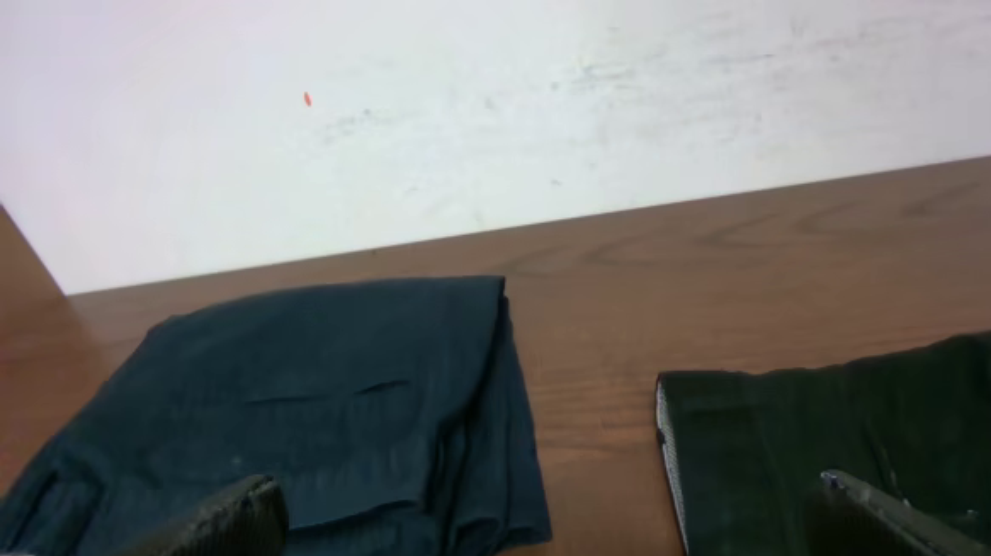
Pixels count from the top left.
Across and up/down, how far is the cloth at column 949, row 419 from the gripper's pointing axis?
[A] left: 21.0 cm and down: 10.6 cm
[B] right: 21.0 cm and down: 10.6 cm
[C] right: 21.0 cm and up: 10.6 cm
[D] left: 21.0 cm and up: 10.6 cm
B
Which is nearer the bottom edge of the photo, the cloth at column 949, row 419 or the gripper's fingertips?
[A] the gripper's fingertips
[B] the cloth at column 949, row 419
A
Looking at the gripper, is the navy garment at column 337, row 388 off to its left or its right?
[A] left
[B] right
A
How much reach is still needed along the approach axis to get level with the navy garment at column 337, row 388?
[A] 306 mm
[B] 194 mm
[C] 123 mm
B
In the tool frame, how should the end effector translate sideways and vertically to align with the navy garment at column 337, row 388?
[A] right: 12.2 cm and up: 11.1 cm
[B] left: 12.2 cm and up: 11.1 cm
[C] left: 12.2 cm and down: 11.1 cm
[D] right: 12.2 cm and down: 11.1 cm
C
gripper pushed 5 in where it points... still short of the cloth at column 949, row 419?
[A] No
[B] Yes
B
